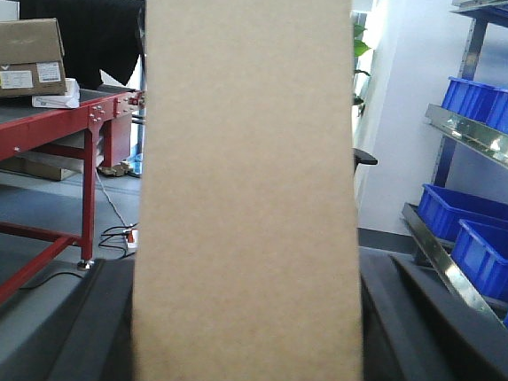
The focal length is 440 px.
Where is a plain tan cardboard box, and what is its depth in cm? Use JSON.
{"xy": [246, 299], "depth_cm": 8.4}
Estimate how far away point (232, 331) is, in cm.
8.3
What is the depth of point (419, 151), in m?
2.364
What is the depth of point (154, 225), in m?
0.086
